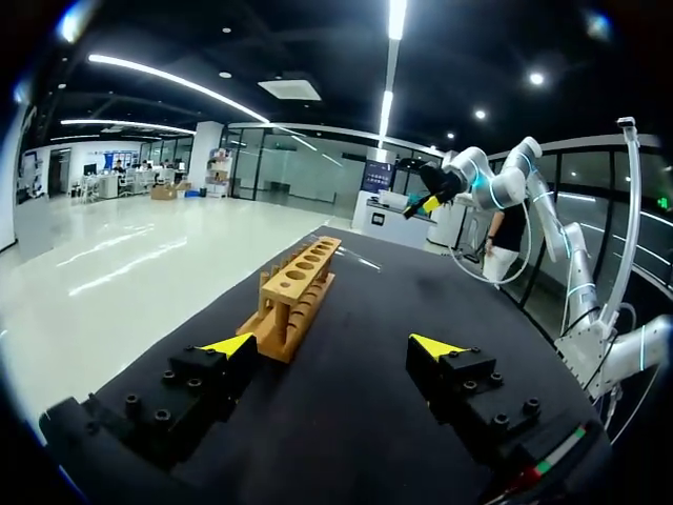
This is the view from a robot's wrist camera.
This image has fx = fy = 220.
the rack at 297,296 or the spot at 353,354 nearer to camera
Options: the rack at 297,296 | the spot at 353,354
the rack at 297,296
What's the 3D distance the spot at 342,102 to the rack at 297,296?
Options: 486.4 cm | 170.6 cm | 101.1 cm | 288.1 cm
486.4 cm
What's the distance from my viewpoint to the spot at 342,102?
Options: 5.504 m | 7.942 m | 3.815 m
3.815 m
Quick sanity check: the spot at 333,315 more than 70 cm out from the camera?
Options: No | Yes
No
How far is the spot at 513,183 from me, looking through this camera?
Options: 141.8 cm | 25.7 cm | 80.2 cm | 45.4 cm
45.4 cm
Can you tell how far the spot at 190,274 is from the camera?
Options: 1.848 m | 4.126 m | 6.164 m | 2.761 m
1.848 m
